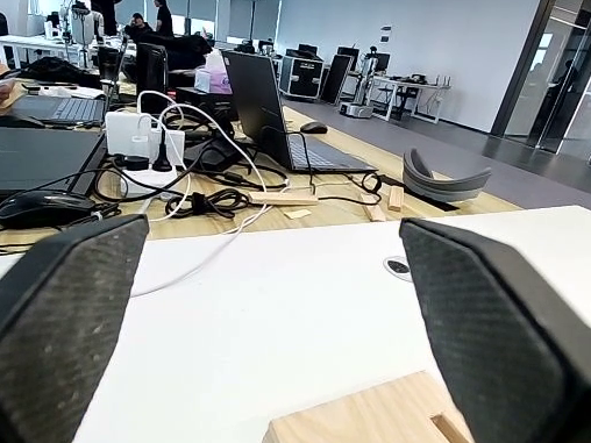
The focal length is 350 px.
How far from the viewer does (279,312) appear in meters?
0.354

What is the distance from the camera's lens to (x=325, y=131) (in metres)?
1.294

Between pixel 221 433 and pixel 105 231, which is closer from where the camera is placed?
pixel 105 231

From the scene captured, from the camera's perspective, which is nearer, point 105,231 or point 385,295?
point 105,231

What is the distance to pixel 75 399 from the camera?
64mm

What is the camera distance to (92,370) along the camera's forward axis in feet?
0.229

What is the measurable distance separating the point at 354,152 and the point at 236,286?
790 millimetres

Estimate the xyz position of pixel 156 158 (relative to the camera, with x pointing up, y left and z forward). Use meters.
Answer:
(0.111, 0.244, 0.603)

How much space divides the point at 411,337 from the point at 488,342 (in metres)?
0.315

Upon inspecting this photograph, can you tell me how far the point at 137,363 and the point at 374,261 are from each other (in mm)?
314

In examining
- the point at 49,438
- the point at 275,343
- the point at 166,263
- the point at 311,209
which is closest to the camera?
the point at 49,438

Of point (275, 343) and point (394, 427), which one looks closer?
point (394, 427)

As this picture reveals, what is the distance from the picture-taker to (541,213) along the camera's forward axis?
771 millimetres

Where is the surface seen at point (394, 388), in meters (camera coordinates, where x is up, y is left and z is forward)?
(-0.122, -0.072, 0.264)

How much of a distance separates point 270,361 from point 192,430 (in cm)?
8.3

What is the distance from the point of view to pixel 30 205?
0.415 m

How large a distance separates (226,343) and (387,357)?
14.6 cm

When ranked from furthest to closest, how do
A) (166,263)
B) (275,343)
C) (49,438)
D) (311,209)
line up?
(311,209)
(166,263)
(275,343)
(49,438)

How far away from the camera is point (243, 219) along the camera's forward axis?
0.545 meters

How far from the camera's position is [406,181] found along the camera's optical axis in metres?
0.808

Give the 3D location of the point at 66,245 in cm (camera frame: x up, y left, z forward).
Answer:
(-0.5, 4.4, 6.5)

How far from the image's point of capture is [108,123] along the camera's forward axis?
0.601 metres

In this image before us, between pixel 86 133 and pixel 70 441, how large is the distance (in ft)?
2.636
